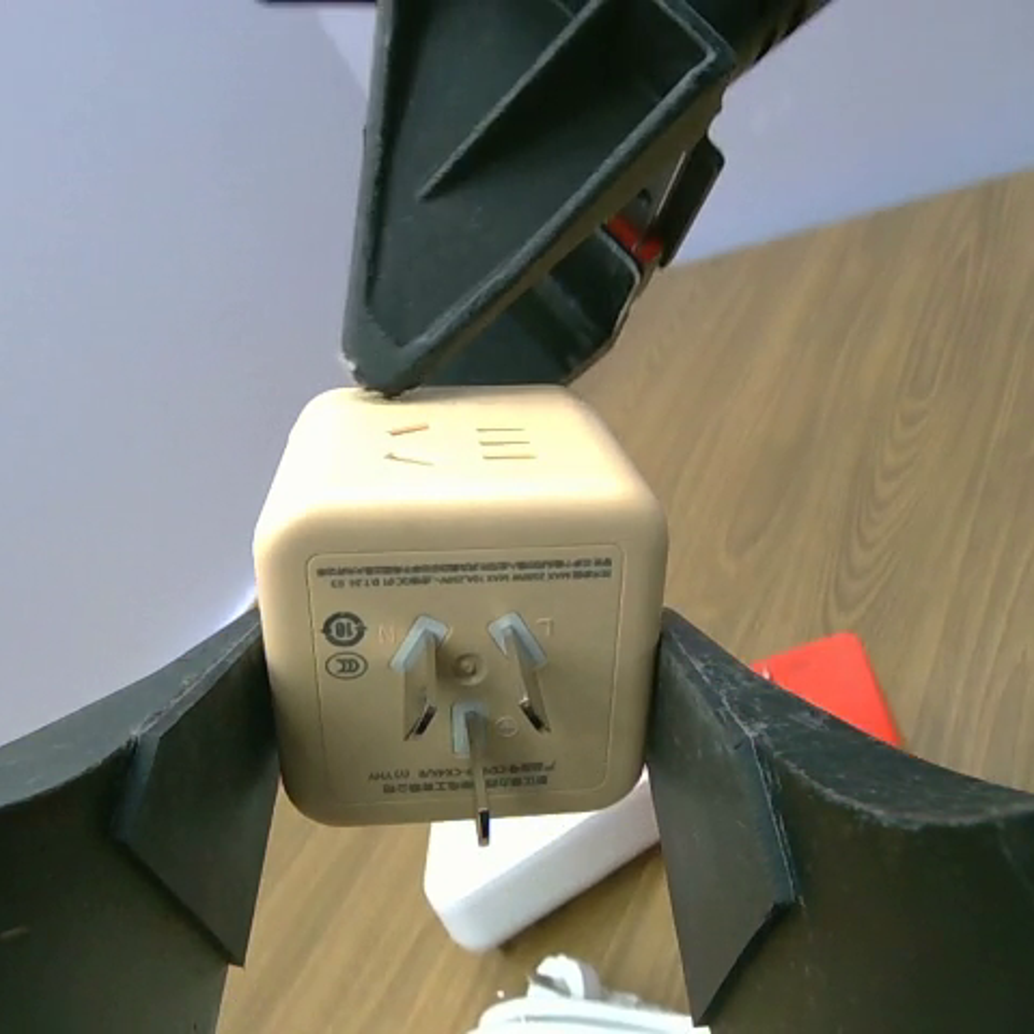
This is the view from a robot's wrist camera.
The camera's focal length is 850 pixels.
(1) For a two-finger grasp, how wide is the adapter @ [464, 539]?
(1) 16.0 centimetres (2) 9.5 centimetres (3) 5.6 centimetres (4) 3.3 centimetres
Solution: 3
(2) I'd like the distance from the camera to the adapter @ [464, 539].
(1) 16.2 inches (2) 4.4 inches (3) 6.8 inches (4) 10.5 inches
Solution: 2
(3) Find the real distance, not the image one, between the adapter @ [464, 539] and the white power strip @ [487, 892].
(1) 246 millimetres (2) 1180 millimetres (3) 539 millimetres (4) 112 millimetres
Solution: 1
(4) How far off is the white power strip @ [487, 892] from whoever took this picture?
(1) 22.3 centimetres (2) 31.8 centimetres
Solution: 2
